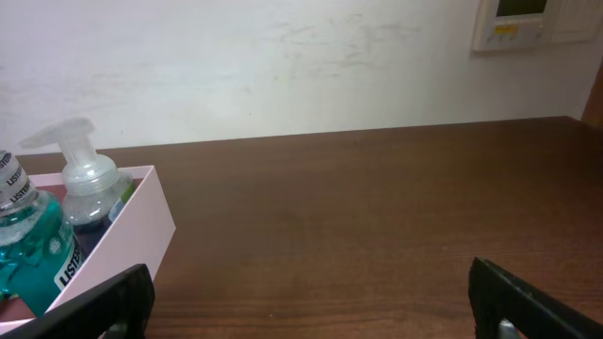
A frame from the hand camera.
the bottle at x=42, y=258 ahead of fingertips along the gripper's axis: 9.1 centimetres
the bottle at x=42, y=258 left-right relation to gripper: left
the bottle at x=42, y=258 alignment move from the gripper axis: left 17.7 centimetres and down 7.3 centimetres
